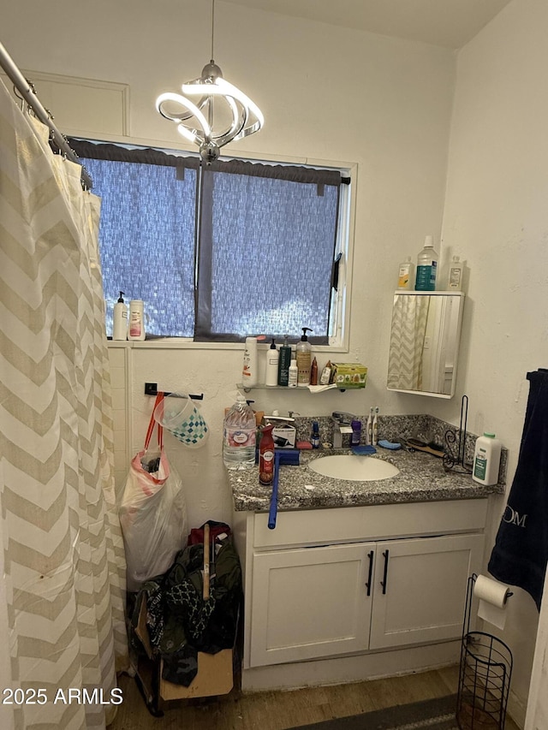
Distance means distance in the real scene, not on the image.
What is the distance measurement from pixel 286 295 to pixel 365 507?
1.03 meters

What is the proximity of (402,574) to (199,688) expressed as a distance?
0.88 metres

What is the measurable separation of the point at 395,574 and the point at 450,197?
1.75 metres

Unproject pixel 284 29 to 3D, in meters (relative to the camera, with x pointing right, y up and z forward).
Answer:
(0.05, 1.50, 1.78)

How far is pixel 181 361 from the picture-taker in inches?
72.9

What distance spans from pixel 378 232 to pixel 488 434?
1061mm

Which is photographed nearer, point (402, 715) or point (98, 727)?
point (98, 727)

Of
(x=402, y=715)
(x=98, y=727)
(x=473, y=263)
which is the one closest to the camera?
(x=98, y=727)

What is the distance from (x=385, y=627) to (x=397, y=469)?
2.06 feet

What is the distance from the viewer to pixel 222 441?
6.30 feet

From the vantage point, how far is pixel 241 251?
1.88 m

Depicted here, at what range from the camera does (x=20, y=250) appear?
723mm

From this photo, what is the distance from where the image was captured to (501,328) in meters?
1.65

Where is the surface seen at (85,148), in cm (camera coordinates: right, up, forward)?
(-81, 92, 170)

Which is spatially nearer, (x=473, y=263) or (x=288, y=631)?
(x=288, y=631)

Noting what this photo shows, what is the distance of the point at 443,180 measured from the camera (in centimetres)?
200

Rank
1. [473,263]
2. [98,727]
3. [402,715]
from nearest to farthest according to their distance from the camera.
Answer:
[98,727], [402,715], [473,263]

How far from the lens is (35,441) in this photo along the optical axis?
2.52 ft

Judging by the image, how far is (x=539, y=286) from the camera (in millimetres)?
1473

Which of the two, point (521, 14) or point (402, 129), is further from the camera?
point (402, 129)

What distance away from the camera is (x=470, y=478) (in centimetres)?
167

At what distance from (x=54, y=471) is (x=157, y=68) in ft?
5.65

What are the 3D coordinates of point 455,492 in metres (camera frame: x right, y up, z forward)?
(0.71, -0.50, 1.57)
